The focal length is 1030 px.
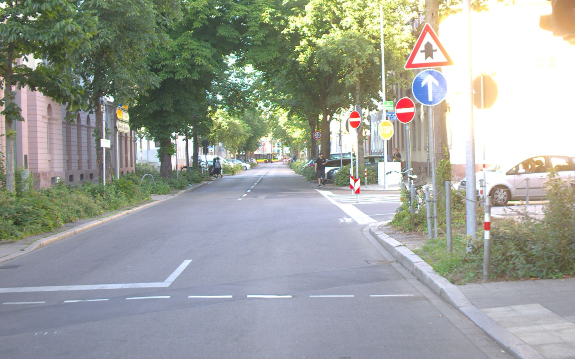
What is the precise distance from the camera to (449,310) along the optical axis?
10.6 meters

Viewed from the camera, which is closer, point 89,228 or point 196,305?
point 196,305

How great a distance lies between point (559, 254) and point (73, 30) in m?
13.5

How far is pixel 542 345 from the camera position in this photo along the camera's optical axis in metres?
8.30

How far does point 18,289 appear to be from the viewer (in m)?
13.0

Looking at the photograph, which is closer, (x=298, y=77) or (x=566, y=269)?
(x=566, y=269)

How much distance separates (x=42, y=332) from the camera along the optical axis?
372 inches

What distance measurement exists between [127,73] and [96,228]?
1018 cm

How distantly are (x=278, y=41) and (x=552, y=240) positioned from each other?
131ft

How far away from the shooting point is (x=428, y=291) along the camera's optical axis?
39.8 feet

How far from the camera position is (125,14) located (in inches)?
1309

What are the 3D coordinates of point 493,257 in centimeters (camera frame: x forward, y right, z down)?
(1203, 244, 95)

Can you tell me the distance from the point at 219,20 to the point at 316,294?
132 ft

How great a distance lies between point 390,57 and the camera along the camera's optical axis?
50817 mm

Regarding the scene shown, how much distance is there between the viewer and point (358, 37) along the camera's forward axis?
47.2 meters

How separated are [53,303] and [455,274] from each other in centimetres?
487

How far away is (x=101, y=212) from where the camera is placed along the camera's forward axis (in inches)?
1130

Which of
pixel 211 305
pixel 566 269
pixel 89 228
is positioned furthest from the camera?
pixel 89 228

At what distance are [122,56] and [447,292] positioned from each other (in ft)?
81.2

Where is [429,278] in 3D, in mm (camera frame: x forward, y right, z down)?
(13438, 1877, 1334)

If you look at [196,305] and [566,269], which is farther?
[566,269]

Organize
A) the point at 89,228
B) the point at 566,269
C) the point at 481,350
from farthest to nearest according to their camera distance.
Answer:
1. the point at 89,228
2. the point at 566,269
3. the point at 481,350

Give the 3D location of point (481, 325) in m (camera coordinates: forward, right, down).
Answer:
(9.65, 1.84, 1.40)
